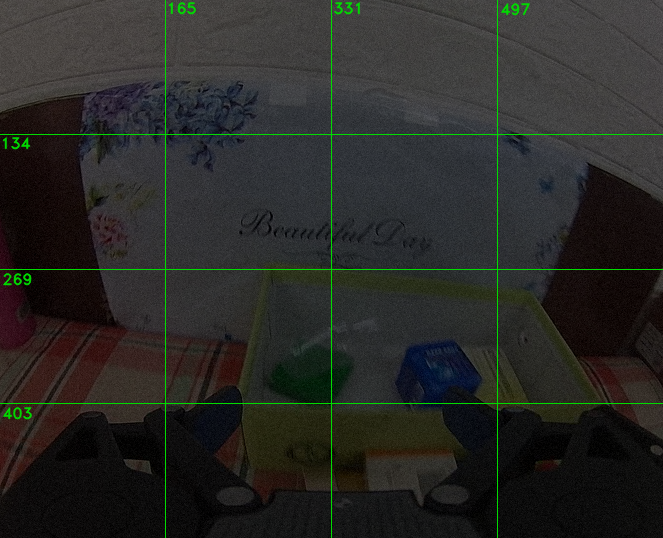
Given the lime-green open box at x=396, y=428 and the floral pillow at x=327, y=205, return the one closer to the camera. lime-green open box
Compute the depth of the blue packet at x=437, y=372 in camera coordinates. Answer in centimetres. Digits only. 27.9
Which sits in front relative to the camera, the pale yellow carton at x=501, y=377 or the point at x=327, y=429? point at x=327, y=429
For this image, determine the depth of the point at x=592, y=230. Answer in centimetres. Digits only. 32.1
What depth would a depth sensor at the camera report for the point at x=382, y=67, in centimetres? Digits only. 27.0
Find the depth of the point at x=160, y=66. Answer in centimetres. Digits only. 25.7
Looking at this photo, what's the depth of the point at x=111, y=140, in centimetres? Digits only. 26.1
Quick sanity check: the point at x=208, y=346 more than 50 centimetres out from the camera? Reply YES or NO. NO
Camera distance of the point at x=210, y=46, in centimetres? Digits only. 25.3
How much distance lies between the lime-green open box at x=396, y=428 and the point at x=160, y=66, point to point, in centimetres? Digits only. 34.0
